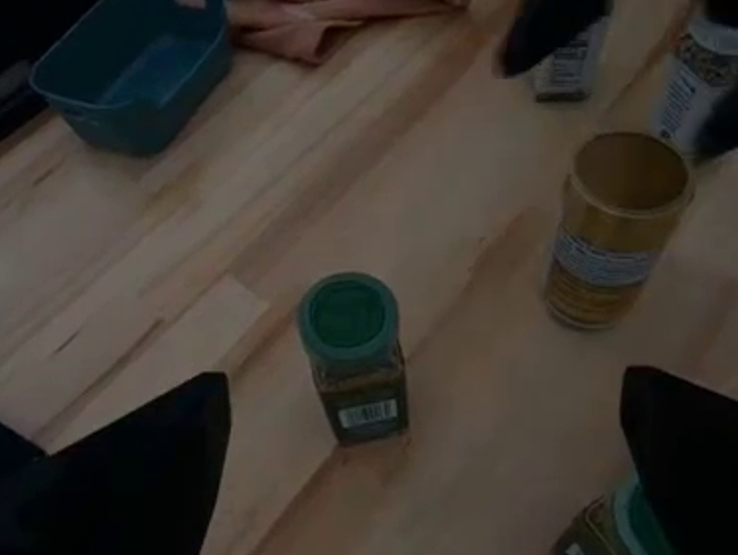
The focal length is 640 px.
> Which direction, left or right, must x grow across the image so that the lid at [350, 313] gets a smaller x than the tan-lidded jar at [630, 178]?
right
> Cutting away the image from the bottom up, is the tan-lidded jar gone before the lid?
no
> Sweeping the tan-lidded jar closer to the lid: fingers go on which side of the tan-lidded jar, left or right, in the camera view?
right
